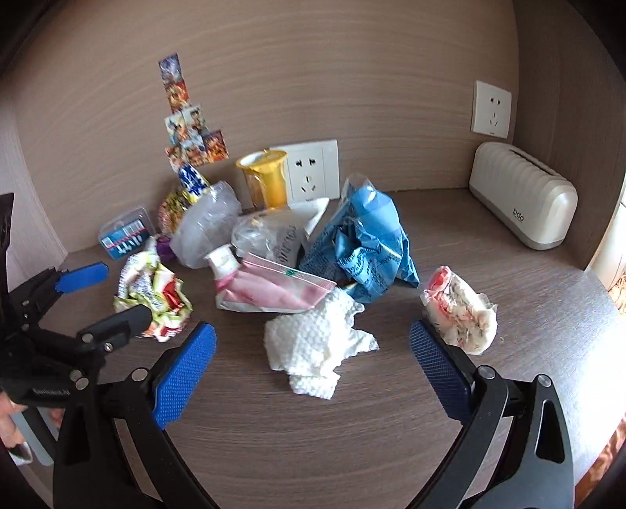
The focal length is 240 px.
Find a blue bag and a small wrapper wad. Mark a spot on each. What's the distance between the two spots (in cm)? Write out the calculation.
Blue bag: pixel (362, 248), depth ≈ 15.7 cm
Small wrapper wad: pixel (146, 281), depth ≈ 16.0 cm
Offset across the image ≈ 16.8 cm
Depth offset = 16.0 - 15.7 = 0.3 cm
Distance = sqrt(offset across the image^2 + depth offset^2) = sqrt(16.8^2 + 0.3^2) = 16.8 cm
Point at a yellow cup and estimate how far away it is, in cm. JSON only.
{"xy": [264, 168], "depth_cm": 22.0}
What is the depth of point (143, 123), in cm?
22.2
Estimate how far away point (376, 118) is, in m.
0.261
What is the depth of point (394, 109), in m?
0.253
